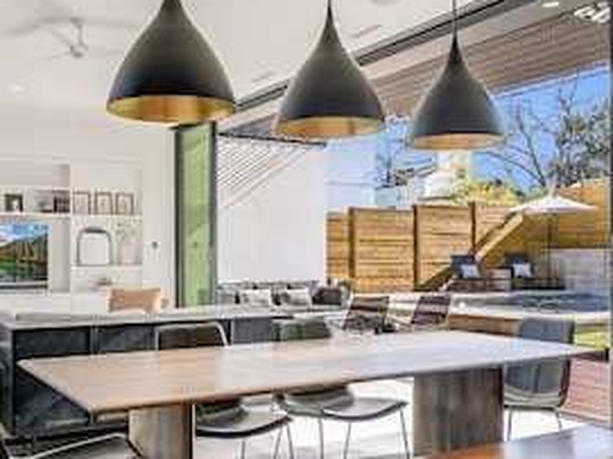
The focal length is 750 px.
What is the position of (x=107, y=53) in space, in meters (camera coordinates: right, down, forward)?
(-1.73, -1.52, 6.42)

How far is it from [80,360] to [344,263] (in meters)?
9.28

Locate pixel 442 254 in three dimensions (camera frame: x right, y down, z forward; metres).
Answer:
(2.24, 0.43, 12.59)

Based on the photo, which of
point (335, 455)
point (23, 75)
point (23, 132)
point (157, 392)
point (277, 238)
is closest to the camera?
point (157, 392)

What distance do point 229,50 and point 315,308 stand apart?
12.8 feet

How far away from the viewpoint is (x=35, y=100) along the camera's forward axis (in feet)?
27.4

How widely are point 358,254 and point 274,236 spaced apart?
1.48 meters

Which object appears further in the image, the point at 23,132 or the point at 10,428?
the point at 23,132

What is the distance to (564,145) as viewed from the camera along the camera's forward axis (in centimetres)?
1331

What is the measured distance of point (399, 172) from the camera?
14932 mm

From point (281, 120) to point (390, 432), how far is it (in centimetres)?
242

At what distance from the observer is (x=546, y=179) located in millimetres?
13638

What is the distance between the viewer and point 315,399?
12.8 ft

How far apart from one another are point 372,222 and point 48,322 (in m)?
8.37

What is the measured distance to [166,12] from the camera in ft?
9.09

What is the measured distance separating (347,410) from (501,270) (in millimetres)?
9141

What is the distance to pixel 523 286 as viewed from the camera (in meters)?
12.1

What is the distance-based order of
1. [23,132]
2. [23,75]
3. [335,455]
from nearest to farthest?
1. [335,455]
2. [23,75]
3. [23,132]

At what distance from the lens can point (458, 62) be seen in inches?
144

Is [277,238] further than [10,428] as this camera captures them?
Yes

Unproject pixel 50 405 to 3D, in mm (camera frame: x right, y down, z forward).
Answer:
(-1525, 1052, 4351)

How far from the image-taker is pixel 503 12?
17.4ft

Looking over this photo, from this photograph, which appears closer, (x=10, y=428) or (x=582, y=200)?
(x=10, y=428)
